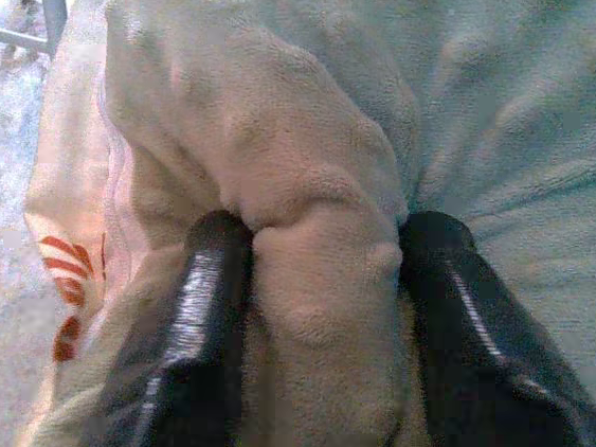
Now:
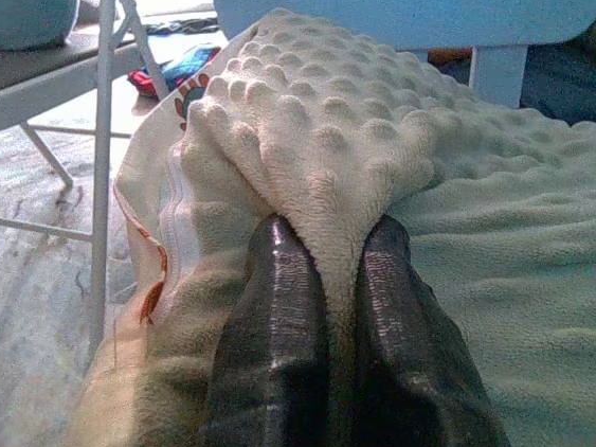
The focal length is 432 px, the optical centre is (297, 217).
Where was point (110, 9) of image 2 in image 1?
out of view
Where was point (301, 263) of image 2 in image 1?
moved
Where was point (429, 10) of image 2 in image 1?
out of view
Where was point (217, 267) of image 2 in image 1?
moved
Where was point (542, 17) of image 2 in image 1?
out of view
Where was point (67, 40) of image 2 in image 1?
out of view
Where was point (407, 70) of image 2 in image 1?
out of view
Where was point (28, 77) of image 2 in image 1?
out of view
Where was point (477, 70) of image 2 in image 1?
out of view
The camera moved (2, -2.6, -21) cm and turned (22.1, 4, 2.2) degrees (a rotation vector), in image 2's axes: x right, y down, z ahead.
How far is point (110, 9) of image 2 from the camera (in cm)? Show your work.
In image 1: out of view, so can't triangulate
Depth ~ 58.5 cm
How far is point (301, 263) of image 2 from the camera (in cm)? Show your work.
In image 1: it moved, so can't triangulate
Depth ~ 7.0 cm
